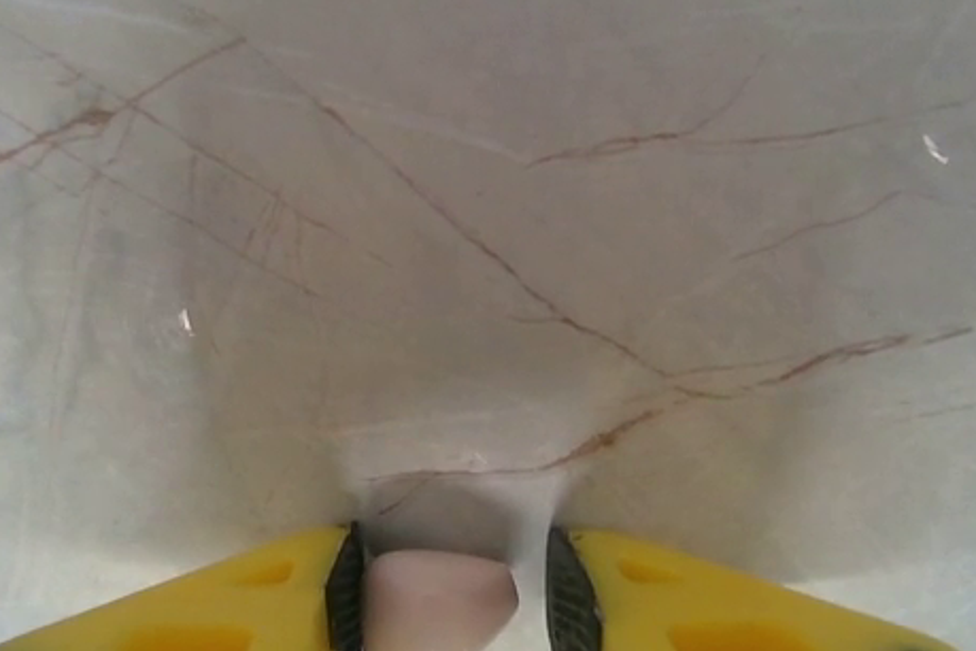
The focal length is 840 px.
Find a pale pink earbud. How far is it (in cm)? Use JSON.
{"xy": [436, 607], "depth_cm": 8.6}
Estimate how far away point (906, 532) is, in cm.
8.5
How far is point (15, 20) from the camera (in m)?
0.06
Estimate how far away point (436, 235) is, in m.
0.07
